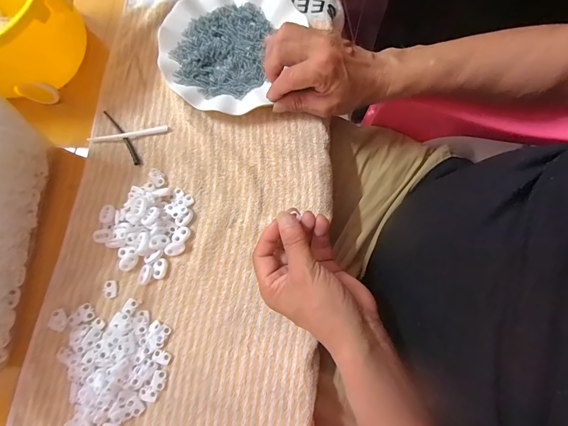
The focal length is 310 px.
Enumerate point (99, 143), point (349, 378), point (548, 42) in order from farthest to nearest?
point (99, 143)
point (548, 42)
point (349, 378)

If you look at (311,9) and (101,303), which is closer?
(101,303)

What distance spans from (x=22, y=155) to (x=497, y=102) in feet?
1.75

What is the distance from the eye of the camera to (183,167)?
0.37m

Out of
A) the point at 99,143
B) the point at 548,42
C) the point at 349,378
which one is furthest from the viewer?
the point at 99,143

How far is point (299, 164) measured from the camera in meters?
0.37

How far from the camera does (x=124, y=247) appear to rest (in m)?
0.35

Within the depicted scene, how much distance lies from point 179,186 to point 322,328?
0.23m

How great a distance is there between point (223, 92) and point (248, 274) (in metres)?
0.22

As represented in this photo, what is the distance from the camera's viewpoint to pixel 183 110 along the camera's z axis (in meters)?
0.38

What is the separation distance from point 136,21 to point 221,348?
43.0cm

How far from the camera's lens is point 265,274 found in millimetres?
298

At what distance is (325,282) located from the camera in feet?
0.86

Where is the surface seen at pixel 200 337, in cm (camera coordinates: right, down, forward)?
(-8.7, 12.9, 32.7)

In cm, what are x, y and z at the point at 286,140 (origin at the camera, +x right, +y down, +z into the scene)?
(0.3, -8.7, 37.6)

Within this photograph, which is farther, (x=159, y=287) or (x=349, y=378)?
(x=159, y=287)

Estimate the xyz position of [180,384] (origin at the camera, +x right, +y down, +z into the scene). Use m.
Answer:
(-0.105, 0.173, 0.318)

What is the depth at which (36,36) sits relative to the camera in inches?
12.79

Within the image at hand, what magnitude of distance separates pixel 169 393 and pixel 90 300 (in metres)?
0.13

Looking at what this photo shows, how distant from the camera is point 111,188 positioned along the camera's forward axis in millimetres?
369

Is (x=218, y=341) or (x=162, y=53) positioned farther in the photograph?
(x=162, y=53)

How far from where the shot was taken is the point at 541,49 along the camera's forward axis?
0.32 meters

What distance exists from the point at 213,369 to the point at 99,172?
0.858 ft
